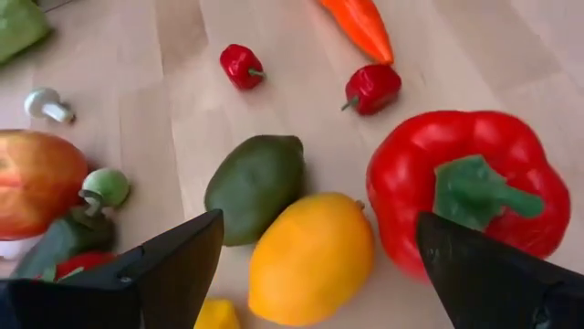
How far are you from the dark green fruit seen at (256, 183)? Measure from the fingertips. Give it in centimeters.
6.8cm.

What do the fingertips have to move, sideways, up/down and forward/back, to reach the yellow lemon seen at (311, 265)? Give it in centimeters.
0.2cm left, 3.5cm down and 1.8cm forward.

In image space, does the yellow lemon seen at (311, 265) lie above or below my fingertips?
Below.

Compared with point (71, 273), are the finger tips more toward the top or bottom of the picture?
Top.

